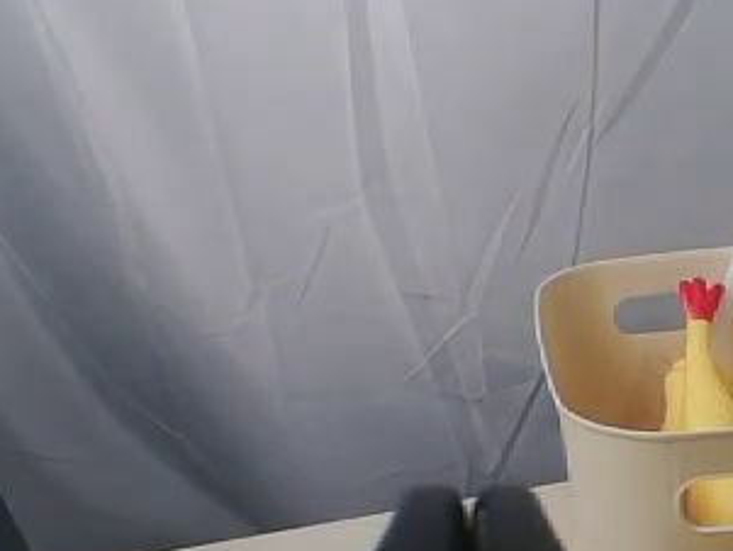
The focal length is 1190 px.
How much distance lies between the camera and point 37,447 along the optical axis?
1.020m

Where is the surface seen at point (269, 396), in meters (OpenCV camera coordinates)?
(-0.076, 0.094, 0.949)

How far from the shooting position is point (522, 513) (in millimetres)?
108

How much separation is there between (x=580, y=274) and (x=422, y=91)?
0.189 m

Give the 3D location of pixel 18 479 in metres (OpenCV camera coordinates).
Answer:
(-0.288, 0.169, 1.035)

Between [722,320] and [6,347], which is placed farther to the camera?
[6,347]

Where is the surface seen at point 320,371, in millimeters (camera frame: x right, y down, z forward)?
(-35, 75, 937)

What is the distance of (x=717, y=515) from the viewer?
1.846ft

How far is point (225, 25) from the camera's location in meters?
0.835

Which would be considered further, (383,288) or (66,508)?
(66,508)

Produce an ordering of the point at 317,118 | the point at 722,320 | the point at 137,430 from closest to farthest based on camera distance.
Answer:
the point at 722,320 < the point at 317,118 < the point at 137,430

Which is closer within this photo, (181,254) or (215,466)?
(181,254)

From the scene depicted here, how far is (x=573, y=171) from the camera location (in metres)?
0.866

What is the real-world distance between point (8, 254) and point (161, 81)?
0.193 m

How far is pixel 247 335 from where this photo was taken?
0.929 meters

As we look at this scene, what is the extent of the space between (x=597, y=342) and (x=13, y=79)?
44.9 centimetres

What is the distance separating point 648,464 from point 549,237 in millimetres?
376

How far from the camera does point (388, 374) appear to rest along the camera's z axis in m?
0.932

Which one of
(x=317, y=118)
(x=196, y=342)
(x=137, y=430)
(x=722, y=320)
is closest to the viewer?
(x=722, y=320)

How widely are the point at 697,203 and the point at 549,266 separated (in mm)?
121

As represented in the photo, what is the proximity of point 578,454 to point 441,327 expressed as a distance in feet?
1.178

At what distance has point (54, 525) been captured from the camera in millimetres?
1052

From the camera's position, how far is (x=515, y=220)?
87.9 centimetres
